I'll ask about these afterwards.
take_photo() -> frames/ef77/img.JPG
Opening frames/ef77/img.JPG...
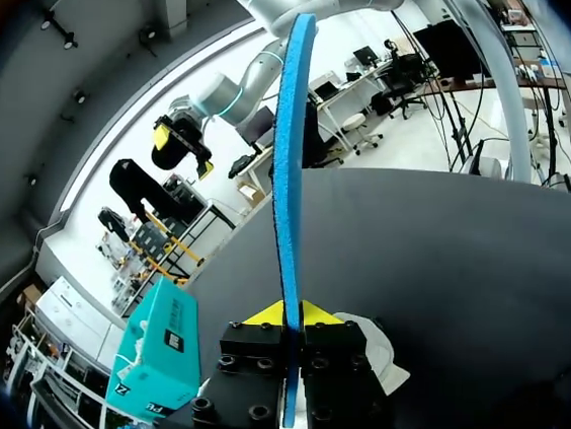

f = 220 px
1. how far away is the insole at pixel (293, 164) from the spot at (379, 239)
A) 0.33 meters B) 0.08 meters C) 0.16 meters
A)
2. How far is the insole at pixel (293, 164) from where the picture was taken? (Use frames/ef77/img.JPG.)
0.07 meters
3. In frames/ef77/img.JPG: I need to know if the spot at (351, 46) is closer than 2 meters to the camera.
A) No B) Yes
A)
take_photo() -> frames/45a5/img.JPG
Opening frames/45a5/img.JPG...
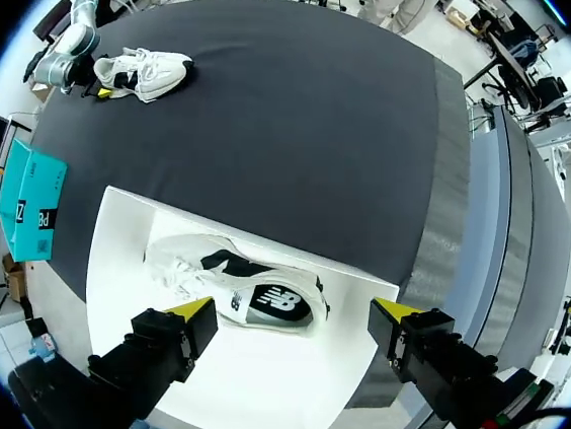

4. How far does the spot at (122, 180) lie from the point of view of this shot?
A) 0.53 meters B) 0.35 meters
B)
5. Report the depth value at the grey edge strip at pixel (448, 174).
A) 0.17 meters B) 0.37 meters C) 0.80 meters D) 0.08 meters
B)
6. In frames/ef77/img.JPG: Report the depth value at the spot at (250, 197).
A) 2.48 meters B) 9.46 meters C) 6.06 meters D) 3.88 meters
A)
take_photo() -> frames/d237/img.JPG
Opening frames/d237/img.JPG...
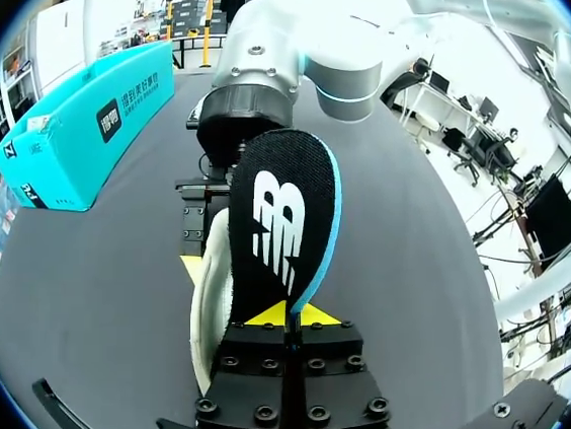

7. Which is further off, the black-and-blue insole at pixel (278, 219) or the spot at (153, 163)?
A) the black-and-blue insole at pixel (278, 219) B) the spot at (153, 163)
B)
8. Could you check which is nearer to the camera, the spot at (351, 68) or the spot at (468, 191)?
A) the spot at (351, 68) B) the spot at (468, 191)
A)
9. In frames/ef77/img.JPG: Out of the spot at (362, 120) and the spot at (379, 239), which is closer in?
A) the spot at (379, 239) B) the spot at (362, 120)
A)
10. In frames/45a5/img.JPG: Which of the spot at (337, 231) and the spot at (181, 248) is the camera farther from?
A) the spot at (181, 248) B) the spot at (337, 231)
B)
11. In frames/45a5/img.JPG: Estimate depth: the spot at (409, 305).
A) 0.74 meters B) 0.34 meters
B)
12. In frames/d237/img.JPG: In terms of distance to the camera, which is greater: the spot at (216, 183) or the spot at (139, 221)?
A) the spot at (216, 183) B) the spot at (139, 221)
B)
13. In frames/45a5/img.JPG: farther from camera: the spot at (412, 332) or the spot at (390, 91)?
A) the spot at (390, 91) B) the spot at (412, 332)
A)
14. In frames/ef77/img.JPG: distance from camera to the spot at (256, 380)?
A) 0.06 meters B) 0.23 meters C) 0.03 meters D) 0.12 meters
A)
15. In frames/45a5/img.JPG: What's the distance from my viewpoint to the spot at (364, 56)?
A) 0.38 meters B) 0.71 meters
A)
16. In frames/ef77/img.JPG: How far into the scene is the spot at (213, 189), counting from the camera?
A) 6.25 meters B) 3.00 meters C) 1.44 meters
B)
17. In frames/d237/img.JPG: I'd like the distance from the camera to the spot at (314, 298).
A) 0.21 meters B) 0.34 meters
A)
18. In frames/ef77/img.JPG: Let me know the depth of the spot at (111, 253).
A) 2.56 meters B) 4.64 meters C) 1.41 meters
A)
